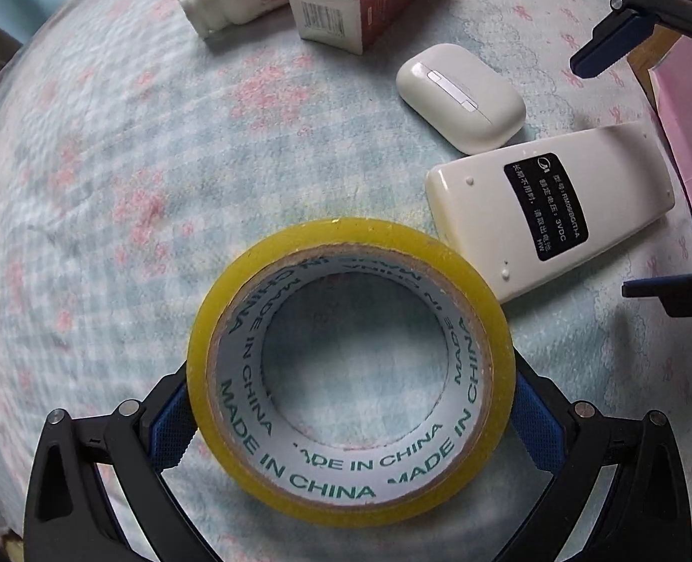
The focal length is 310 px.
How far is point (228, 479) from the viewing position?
0.113 metres

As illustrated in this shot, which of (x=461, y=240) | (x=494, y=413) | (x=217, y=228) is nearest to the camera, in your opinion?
(x=494, y=413)

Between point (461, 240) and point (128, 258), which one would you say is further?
point (128, 258)

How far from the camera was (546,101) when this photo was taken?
0.117 metres

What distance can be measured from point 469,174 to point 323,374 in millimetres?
93

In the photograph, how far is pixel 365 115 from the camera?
4.87 inches

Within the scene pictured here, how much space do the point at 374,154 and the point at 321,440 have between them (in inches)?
4.73

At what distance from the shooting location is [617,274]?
0.107 m

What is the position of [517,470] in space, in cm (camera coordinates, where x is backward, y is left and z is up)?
(-10.3, -7.5, -8.7)

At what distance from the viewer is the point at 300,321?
11.8cm

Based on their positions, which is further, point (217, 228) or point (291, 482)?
point (217, 228)

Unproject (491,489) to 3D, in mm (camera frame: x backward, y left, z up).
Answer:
(-103, -63, -95)

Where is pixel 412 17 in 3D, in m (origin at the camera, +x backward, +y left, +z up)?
(-0.128, -0.037, 0.152)

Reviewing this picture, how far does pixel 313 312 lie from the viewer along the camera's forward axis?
0.118m

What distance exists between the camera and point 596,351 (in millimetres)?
105

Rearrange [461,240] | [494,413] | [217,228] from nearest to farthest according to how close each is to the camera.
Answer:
[494,413] → [461,240] → [217,228]

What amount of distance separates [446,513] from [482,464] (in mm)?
59

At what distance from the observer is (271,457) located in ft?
0.292

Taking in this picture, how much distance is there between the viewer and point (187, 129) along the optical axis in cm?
13.1

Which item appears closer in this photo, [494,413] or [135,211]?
[494,413]

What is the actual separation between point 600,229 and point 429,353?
0.299 ft

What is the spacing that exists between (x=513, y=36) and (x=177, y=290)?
0.232 meters

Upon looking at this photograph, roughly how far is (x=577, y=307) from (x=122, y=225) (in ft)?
0.736
